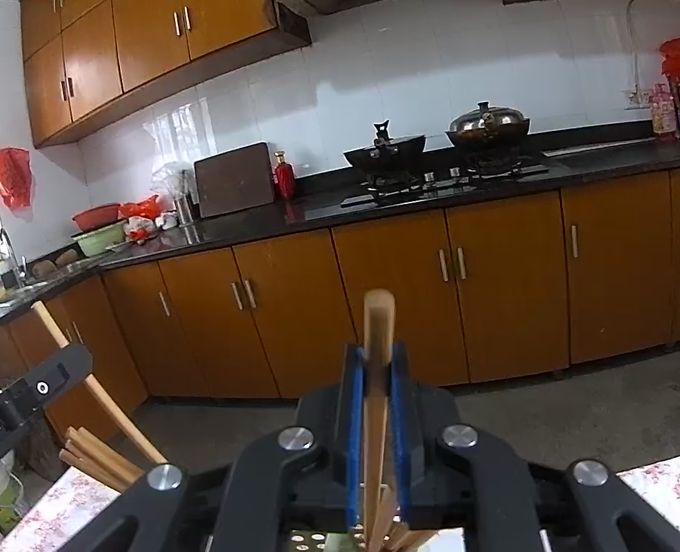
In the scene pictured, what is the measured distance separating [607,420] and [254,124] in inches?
73.90

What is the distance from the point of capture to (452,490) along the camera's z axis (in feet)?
0.226

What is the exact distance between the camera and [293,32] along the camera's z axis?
4.897 feet

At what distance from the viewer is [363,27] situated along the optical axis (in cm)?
160.1

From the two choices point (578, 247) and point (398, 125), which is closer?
point (578, 247)

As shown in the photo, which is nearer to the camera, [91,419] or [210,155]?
[91,419]

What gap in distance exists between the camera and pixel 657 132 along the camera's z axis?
1352 millimetres

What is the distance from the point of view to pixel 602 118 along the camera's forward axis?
1472mm

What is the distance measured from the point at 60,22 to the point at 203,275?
1599mm

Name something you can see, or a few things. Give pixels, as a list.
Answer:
- dark counter (583,162)

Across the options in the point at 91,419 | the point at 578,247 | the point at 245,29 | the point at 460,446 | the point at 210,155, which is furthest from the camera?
the point at 210,155

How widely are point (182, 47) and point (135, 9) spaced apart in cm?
36.0

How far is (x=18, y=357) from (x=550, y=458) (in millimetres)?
1835

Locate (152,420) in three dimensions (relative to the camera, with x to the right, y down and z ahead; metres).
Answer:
(-0.896, 0.685, 1.788)

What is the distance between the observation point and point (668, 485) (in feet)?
0.925

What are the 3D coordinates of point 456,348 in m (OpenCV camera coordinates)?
(0.395, 0.252, 1.404)

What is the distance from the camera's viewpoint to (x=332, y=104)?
1.752m

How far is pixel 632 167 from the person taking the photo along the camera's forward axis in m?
1.051
